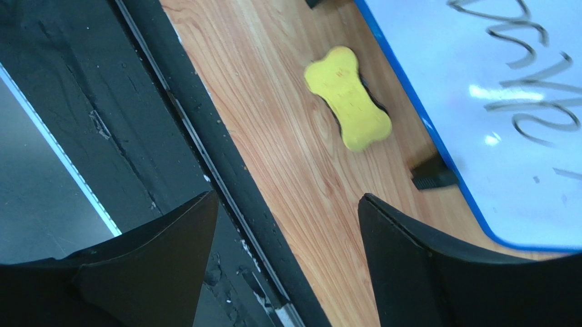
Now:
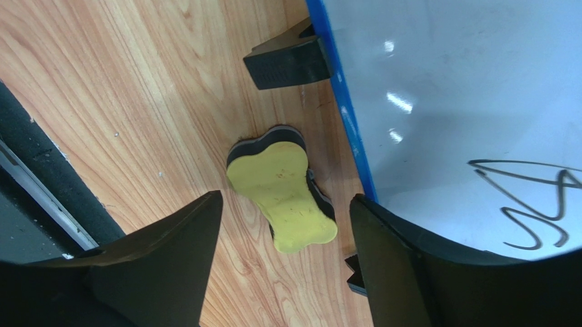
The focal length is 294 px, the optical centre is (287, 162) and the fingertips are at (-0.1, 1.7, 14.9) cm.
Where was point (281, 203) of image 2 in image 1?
[343, 99]
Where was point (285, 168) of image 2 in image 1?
[342, 67]
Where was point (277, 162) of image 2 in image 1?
[336, 63]
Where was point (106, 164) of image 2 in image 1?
[231, 97]
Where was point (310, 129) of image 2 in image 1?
[354, 48]
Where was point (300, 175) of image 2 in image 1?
[354, 73]
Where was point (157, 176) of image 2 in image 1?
[260, 102]
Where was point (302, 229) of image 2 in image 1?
[362, 124]
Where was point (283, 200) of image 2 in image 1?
[344, 96]
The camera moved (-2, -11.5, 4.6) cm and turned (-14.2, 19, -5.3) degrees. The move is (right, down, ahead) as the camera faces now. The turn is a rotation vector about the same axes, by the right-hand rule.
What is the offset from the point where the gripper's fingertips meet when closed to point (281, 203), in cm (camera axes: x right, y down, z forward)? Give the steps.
In image 1: (343, 99)
Lens distortion: small
With the camera's turn undone = (343, 99) rotated by (14.2, -19, 5.3) degrees = (254, 19)
Disparity in y = 19 − 203 = -184 px
Pixels from centre = 19 − 162 = -143 px
Depth = (focal length × move down − pixels from centre × move ahead) ÷ disparity = (294 × (-11.5) − (-143) × 4.6) ÷ (-184) = (-3381 − (-657.8)) ÷ (-184) = -2723.2 ÷ (-184) = 14.8 cm
Right of the camera = (x − centre x) × depth ÷ focal length = (281 − 287) × 14.8 ÷ 294 = -0.3 cm
Down from the camera = (y − centre y) × depth ÷ focal length = (203 − 162) × 14.8 ÷ 294 = 2.1 cm
Offset = (right, down, depth) − fingertips = (-0.3, 2.1, 14.8) − (-0.1, 1.7, 14.9) = (-0.2, 0.4, -0.1) cm
Would closing now pinch that exact spot? yes
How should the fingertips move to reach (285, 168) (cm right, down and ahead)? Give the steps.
In image 1: (342, 67)
Lens distortion: small
With the camera's turn undone = (342, 67) rotated by (14.2, -19, 5.3) degrees = (257, -19)
Disparity in y = -19 − 168 = -187 px
Pixels from centre = -19 − 162 = -181 px
Depth = (focal length × move down − pixels from centre × move ahead) ÷ disparity = (294 × (-11.5) − (-181) × 4.6) ÷ (-187) = (-3381 − (-832.6)) ÷ (-187) = -2548.4 ÷ (-187) = 13.6 cm
Right of the camera = (x − centre x) × depth ÷ focal length = (285 − 287) × 13.6 ÷ 294 = -0.1 cm
Down from the camera = (y − centre y) × depth ÷ focal length = (168 − 162) × 13.6 ÷ 294 = 0.3 cm
Offset = (right, down, depth) − fingertips = (-0.1, 0.3, 13.6) − (-0.1, 1.7, 14.9) = (0.0, -1.4, -1.3) cm
Would closing now pinch that exact spot? no
